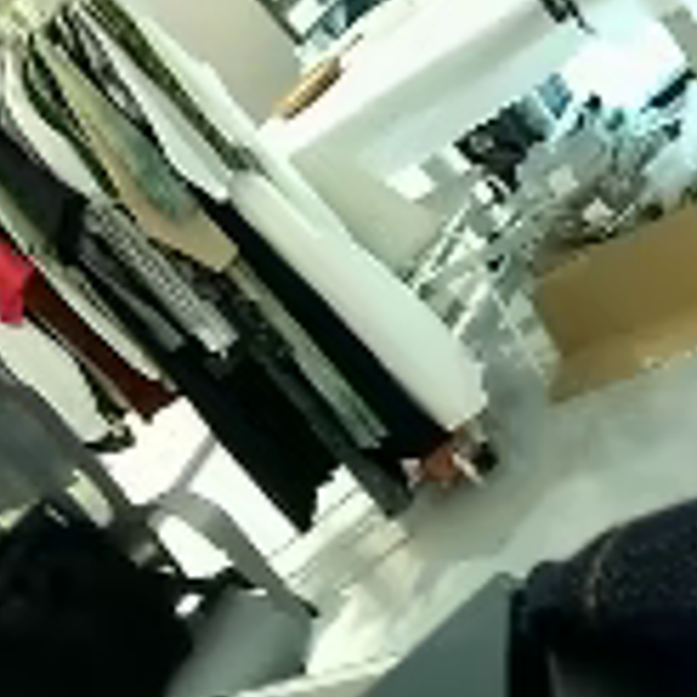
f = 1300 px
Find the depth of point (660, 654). Approx. 0.121 meters
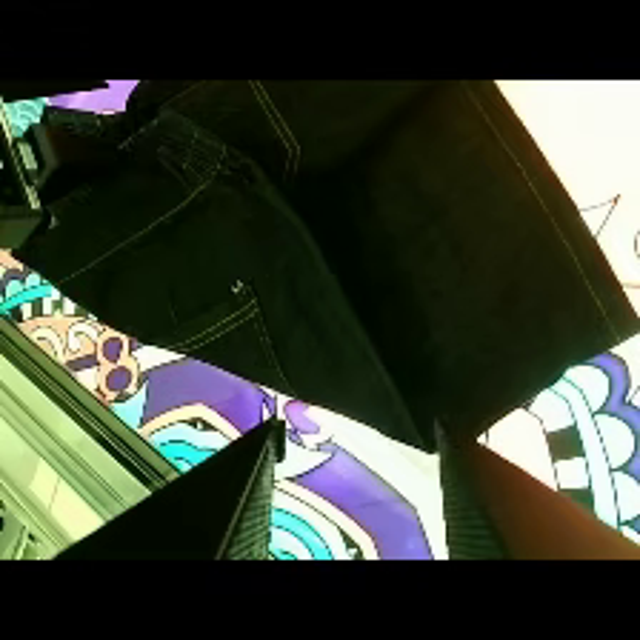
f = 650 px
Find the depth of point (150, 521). Approx. 0.110 meters
